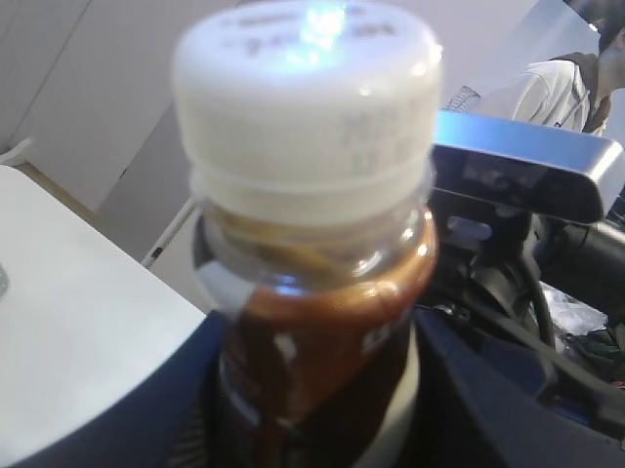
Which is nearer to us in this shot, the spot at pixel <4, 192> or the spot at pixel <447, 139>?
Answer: Closer: the spot at pixel <447, 139>
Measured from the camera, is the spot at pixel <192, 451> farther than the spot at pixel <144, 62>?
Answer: no
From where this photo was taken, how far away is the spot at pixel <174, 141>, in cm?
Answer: About 166.1 cm from the camera.
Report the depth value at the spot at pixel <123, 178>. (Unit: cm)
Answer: About 180.7 cm from the camera.
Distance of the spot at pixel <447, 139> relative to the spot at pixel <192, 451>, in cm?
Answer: 13.7 cm or so.
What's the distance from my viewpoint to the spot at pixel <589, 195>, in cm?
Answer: Close to 15.6 cm.
